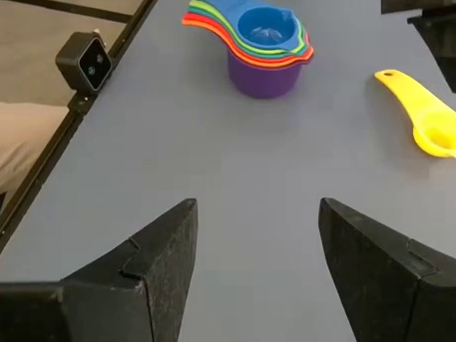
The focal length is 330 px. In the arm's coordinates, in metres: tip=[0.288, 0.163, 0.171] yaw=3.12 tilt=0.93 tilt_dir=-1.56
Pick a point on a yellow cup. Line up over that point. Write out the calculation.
Yellow cup: pixel (442, 129)
Going straight down, the gripper lands at: (257, 304)
Offset right in the picture ≈ 0.180 m
Offset up in the picture ≈ 0.153 m
Picture right, in the arm's axes = (cos(yaw), sin(yaw)) = (cos(3.12), sin(3.12)) = (-1.000, 0.022)
Picture up, in the arm's axes = (-sin(yaw), cos(yaw)) = (-0.022, -1.000)
Move = offset right * picture right + offset up * picture up = 0.180 * (-1.000, 0.022) + 0.153 * (-0.022, -1.000) = (-0.183, -0.149) m
Target = tip + move = (0.288, 0.163) + (-0.183, -0.149) = (0.105, 0.014) m
Length of the move = sqrt((-0.183)^2 + (-0.149)^2) = 0.236 m
Lined up before moving (within 0.02 m)? 0.236 >= 0.02, so no
